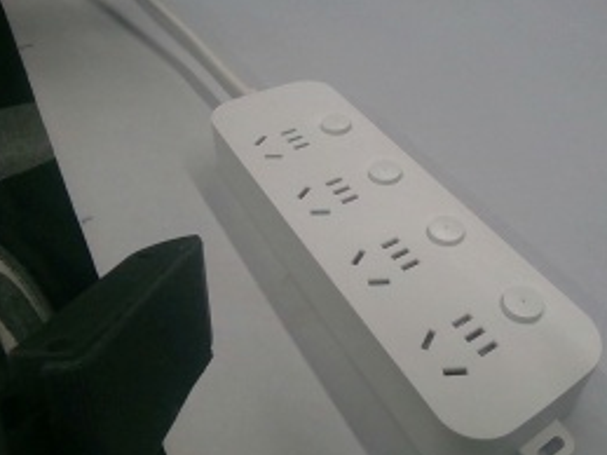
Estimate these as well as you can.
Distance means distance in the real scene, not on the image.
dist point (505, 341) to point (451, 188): 12 centimeters
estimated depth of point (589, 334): 16 centimeters
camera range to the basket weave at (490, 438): Can't see any basket weave
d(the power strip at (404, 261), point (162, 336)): 12 centimeters
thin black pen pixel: Can't see any thin black pen
